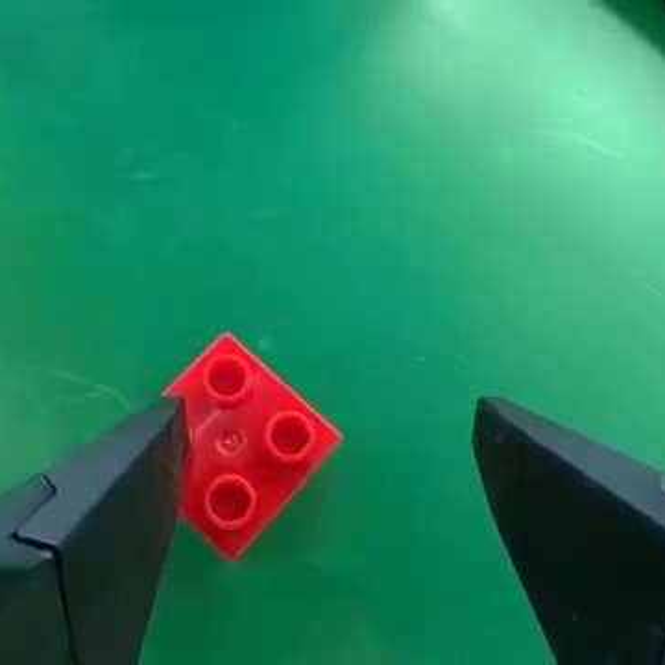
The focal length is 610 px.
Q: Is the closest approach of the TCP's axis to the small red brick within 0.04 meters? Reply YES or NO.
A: YES
